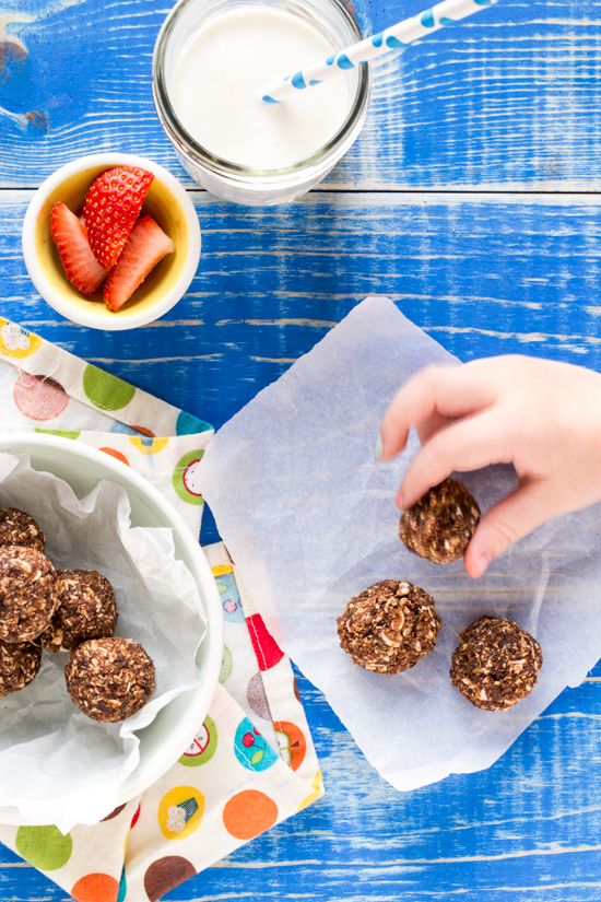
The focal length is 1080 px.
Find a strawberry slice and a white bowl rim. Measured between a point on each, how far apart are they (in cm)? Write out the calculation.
Strawberry slice: pixel (114, 210), depth ≈ 42.8 cm
White bowl rim: pixel (57, 296), depth ≈ 43.0 cm
Difference across the image ≈ 4.1 cm
Depth difference = 43.0 - 42.8 = 0.2 cm
Straight-line distance = √(difference across the image² + depth difference²) = √(4.1² + 0.2²) = 4.1 cm
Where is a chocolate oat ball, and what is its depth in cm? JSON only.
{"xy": [389, 627], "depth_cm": 44.9}
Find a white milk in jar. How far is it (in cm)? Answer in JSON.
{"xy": [242, 80], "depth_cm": 42.3}
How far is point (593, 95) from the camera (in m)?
0.487
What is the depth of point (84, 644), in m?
0.419
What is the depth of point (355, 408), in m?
0.477
